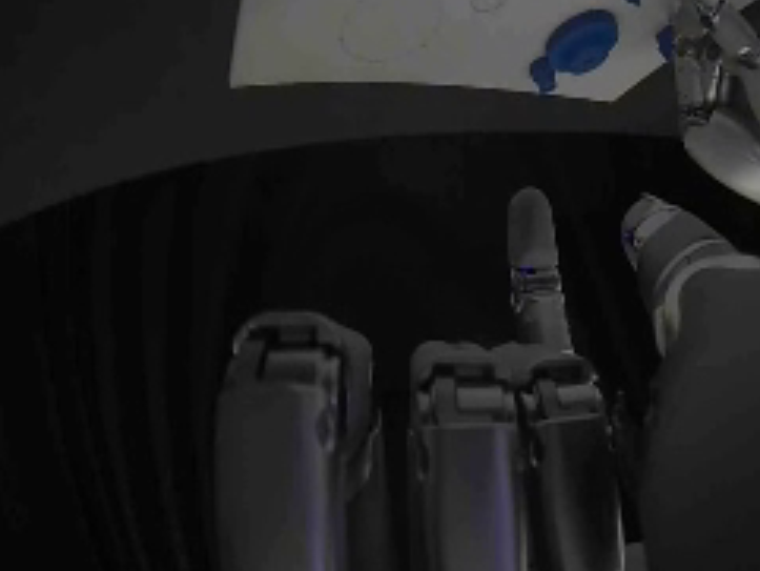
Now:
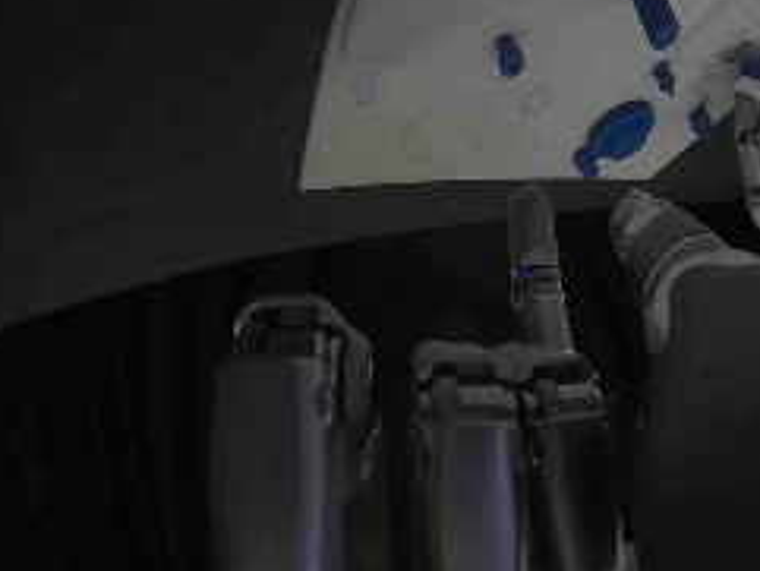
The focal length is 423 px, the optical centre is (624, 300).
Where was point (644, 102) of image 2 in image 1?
[608, 13]
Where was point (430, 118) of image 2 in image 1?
[372, 8]
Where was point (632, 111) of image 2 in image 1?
[594, 22]
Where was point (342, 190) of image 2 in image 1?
[276, 88]
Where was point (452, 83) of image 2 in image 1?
out of view
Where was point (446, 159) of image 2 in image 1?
[389, 57]
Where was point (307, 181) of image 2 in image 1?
[238, 75]
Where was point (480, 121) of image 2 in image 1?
[428, 16]
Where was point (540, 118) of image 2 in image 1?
[494, 18]
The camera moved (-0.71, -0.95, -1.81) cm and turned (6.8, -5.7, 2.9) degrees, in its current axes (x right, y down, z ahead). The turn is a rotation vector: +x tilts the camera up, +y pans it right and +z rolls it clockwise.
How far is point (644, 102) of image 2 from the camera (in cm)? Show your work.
Match in image 1: (608, 13)
Lens distortion: too large to triangulate
Depth ≈ 33.6 cm
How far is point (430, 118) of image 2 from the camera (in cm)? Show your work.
Match in image 1: (372, 8)
Lens distortion: too large to triangulate
Depth ≈ 23.1 cm
